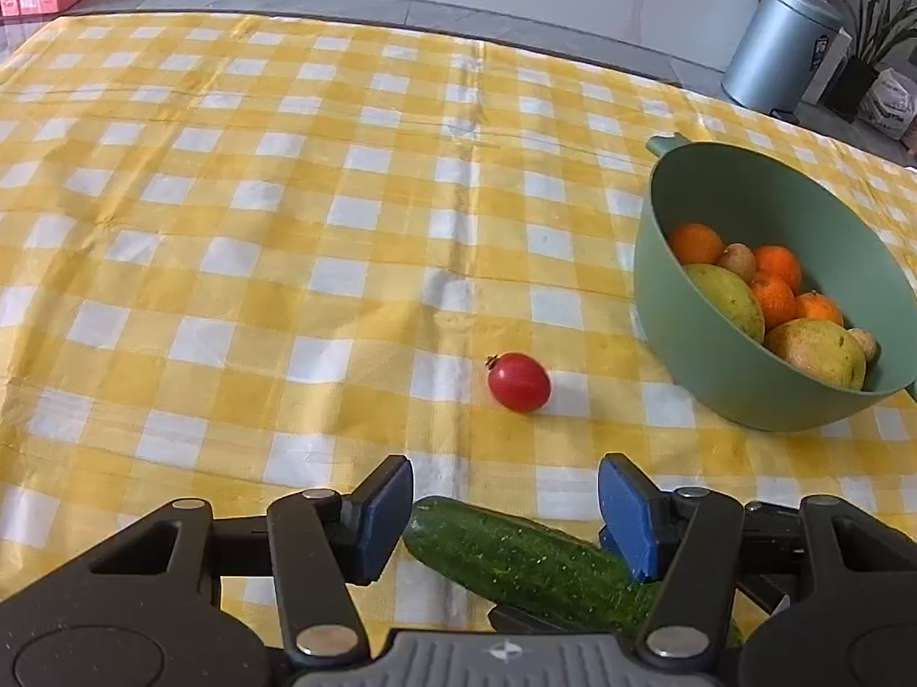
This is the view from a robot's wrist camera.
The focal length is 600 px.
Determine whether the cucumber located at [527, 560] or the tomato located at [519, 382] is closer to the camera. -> the cucumber
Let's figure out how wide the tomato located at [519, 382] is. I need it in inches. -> 1.2 inches
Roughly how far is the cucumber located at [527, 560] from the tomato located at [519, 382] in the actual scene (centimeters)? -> 9.3 centimeters
